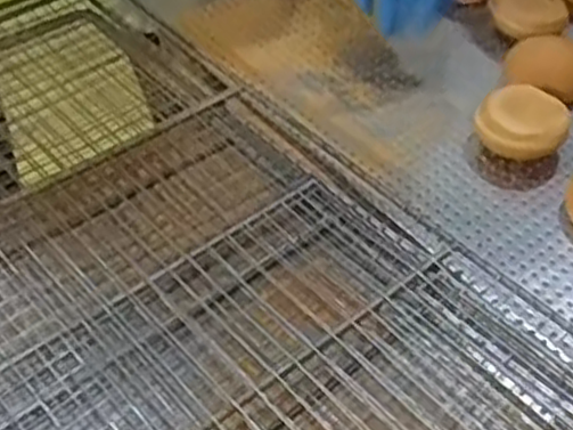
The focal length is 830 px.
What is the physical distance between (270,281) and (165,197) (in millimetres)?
153

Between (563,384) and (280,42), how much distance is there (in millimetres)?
542

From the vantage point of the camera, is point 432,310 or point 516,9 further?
point 516,9

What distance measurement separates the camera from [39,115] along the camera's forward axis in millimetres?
899

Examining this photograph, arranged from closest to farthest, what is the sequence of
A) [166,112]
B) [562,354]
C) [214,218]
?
1. [562,354]
2. [214,218]
3. [166,112]

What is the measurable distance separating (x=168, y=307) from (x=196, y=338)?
3.9cm

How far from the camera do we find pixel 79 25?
1.002m

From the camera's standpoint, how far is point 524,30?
3.108ft

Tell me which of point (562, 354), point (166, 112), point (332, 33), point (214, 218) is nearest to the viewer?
point (562, 354)

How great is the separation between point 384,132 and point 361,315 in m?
0.266

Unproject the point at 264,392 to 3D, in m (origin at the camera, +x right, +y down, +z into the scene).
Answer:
(-0.016, 0.138, 0.646)

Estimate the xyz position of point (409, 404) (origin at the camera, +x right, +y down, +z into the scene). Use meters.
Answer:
(0.095, 0.146, 0.630)

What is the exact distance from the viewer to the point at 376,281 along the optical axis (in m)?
0.714

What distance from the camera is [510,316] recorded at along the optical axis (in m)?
0.692

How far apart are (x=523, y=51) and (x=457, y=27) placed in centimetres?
13.5

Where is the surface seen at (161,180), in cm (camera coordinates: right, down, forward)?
(-11.8, -3.2, 82.5)

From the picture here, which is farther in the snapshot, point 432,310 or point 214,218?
point 214,218

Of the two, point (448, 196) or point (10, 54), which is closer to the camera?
point (448, 196)

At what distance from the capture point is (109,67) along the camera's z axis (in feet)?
3.111

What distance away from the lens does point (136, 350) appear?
68.3 centimetres

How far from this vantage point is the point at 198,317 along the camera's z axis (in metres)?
0.700

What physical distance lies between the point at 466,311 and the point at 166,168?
0.328 m

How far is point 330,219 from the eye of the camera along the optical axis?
2.528 feet
